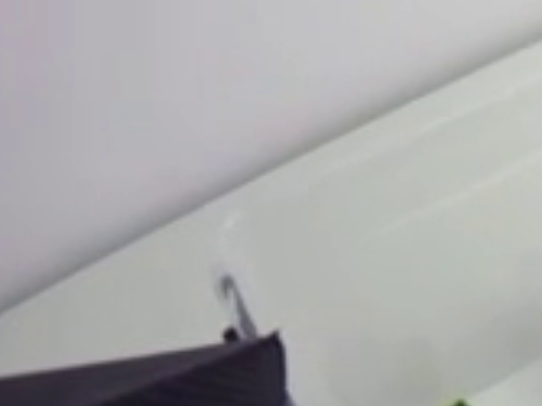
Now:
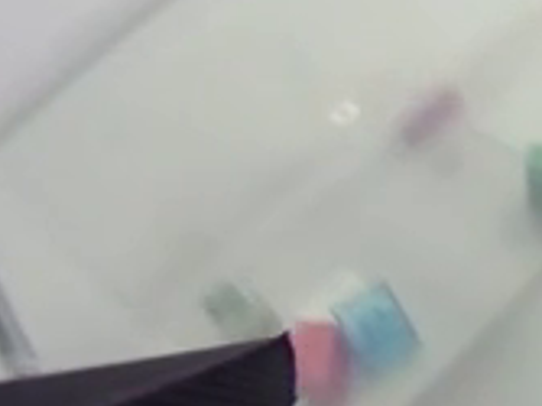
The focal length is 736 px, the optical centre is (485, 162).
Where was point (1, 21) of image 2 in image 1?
[225, 87]
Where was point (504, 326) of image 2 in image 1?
out of view
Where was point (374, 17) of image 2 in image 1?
out of view
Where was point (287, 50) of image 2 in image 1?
out of view
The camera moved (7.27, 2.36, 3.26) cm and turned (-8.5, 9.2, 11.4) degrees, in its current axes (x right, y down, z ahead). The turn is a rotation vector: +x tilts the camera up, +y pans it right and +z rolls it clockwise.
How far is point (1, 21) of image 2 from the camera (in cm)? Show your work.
In image 1: (225, 87)
Lens distortion: too large to triangulate
Depth by eye ≈ 50.6 cm
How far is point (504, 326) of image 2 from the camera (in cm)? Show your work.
In image 1: out of view, so can't triangulate
Depth by eye ≈ 35.7 cm
